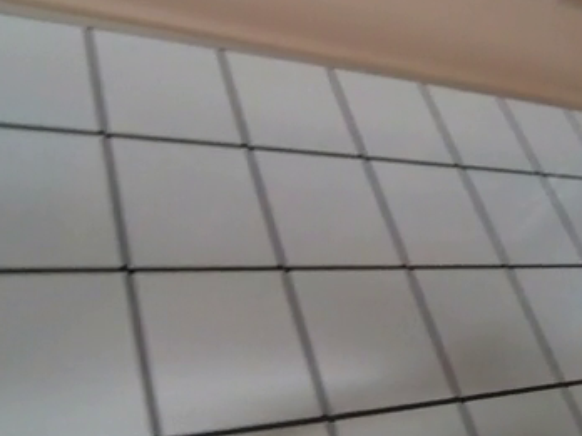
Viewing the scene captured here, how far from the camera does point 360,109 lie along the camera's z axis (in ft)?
1.825

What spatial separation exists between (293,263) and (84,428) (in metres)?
0.170

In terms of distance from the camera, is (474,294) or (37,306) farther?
(474,294)

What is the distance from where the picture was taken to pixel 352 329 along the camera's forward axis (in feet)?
1.359

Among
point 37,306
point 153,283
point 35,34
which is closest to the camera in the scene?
point 37,306

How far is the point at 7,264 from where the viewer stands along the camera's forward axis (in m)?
0.344

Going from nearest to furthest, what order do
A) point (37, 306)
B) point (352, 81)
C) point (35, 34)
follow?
1. point (37, 306)
2. point (35, 34)
3. point (352, 81)

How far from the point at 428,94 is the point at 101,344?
39.8 cm

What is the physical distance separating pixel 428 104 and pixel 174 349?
0.356 metres

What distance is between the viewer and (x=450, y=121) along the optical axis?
604 millimetres

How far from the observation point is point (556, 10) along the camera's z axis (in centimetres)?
63.6

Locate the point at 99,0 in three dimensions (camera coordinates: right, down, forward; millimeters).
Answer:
(-139, -157, 496)

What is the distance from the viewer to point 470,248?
512mm

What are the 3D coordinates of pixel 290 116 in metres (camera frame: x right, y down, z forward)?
(-0.001, -0.077, 0.511)

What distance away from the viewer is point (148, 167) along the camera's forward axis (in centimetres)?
42.2

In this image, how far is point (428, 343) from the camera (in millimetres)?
435

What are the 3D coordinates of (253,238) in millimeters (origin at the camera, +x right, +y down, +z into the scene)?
(-24, 13, 425)

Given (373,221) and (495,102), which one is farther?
(495,102)

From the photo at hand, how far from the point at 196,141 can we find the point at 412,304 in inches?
7.25

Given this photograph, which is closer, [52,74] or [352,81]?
[52,74]

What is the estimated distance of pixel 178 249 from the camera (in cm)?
39.5

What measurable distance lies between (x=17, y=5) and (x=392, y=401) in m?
0.360

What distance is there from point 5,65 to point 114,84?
0.068 m
